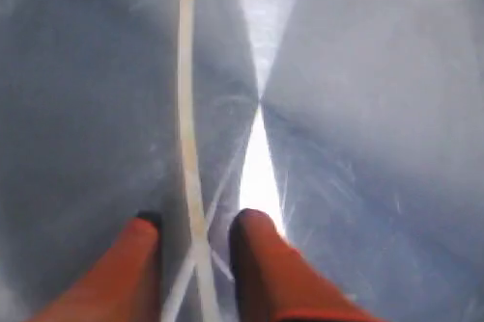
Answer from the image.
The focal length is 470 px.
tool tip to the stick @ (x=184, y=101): 7.6 cm
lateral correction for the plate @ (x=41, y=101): left
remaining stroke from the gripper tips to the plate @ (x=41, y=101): 7.0 cm
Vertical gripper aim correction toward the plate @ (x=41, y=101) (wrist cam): up
